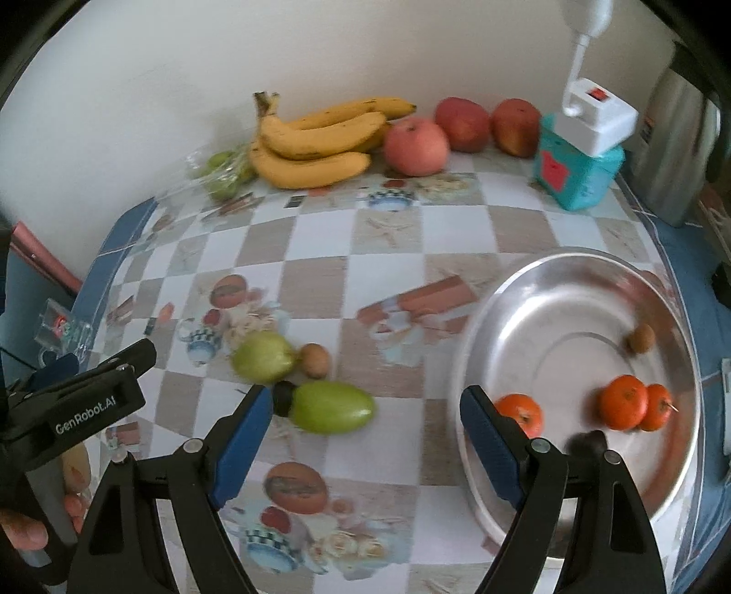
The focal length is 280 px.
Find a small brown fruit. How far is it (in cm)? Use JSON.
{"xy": [313, 355], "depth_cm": 19.5}
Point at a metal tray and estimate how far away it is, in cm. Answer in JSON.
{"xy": [547, 335], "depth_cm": 18.1}
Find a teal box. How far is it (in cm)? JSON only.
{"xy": [577, 178], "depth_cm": 18.8}
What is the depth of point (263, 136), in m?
0.288
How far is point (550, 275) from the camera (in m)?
0.181
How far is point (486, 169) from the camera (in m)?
0.274
